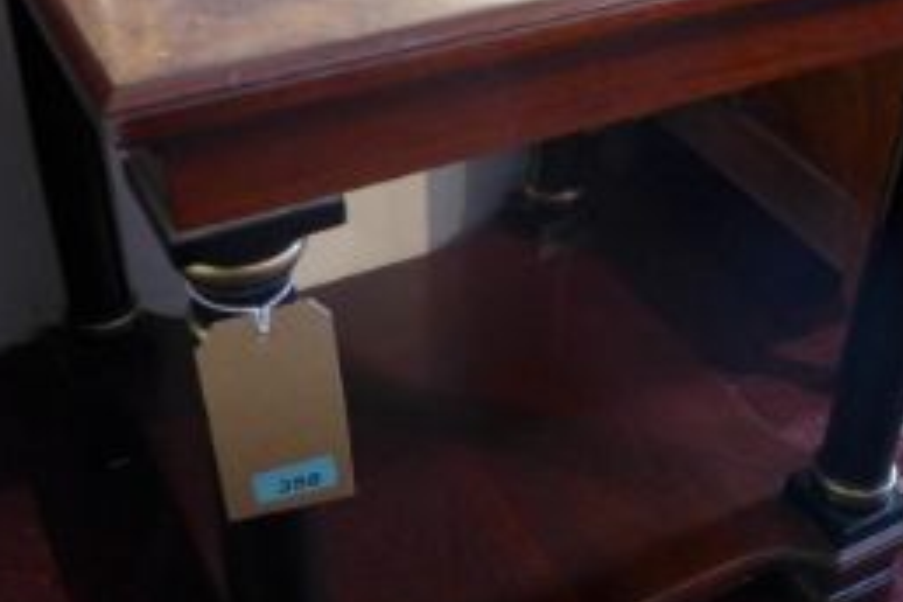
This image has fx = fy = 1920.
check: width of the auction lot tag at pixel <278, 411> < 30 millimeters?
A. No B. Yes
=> A
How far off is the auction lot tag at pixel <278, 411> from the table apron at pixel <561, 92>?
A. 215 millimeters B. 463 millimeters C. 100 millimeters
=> A
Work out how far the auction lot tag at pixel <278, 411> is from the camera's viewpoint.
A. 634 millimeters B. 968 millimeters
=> B
